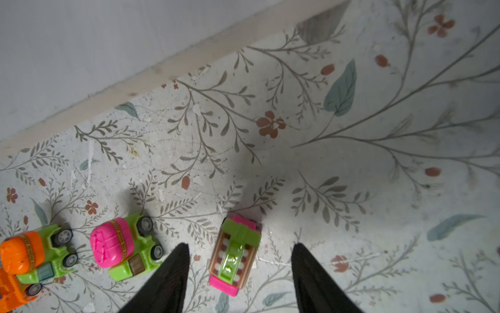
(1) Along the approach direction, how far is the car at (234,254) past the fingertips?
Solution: 6 mm.
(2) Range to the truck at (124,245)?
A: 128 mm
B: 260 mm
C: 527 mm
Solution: A
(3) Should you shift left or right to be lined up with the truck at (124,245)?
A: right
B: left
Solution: B
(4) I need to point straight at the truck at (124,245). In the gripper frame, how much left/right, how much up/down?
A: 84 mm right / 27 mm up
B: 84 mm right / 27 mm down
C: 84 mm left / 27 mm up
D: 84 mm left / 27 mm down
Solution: D
